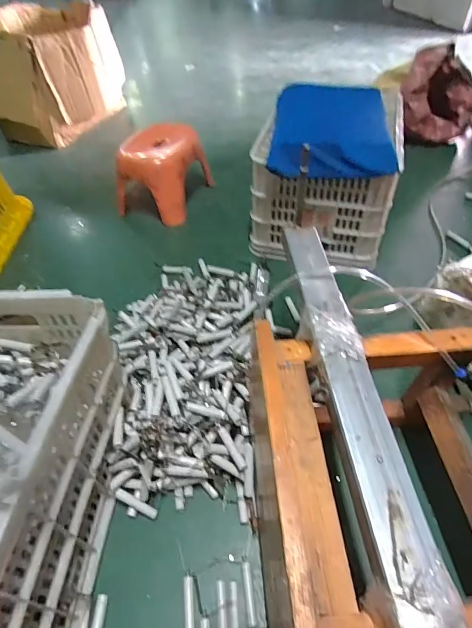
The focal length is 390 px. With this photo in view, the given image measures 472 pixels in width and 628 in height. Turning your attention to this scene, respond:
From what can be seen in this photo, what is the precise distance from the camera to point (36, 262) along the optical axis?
1.130 metres

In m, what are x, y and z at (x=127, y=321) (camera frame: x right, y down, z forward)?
(-0.242, 0.016, 0.869)

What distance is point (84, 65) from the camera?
152.6 centimetres

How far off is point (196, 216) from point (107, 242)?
0.298 meters

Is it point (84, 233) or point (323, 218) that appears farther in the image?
point (84, 233)

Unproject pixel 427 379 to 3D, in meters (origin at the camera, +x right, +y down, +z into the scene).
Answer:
(0.316, 0.108, 0.641)

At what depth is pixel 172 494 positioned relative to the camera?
67.0 centimetres

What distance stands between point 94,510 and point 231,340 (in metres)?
0.401

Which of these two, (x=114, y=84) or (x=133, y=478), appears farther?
(x=114, y=84)

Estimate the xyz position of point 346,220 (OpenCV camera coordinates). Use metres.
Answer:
(0.275, -0.232, 0.972)

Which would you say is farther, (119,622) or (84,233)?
(84,233)

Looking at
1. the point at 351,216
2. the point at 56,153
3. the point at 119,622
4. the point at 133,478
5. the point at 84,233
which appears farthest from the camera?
the point at 56,153

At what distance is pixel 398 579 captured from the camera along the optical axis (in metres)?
0.340

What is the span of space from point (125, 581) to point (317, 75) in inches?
102.41

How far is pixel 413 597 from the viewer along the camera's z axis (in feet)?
1.081

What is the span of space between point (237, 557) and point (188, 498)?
0.121 metres

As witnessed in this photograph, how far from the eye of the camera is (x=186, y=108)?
80.50 inches

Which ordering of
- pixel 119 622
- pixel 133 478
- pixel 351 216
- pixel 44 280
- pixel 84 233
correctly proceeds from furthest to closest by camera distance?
pixel 84 233 > pixel 44 280 > pixel 351 216 > pixel 133 478 > pixel 119 622

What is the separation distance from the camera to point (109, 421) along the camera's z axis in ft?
2.184

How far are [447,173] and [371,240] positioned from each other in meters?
0.690

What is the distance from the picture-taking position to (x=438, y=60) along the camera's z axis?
139.6 cm

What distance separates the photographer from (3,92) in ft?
5.040

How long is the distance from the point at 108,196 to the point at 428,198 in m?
1.117
